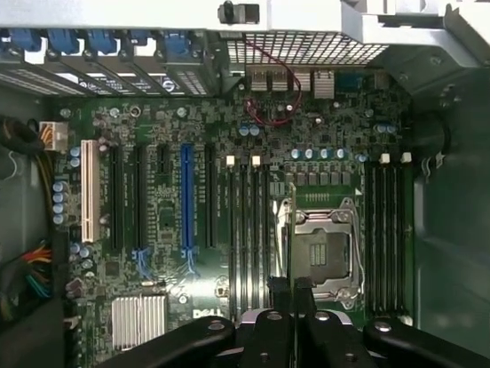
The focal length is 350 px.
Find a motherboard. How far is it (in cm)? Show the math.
Pixel: (186, 199)
Opposite edges: (69, 233), (411, 198)
Apparent size = √((411 − 69)² + (233 − 198)²) = 344 px
True size ≈ 30.5 cm
Depth = focal length × true size / apparent size = 350 × 30.5 / 344 = 31.0 cm
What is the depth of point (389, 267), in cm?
31.8
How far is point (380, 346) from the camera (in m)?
0.096
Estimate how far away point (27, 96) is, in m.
0.278
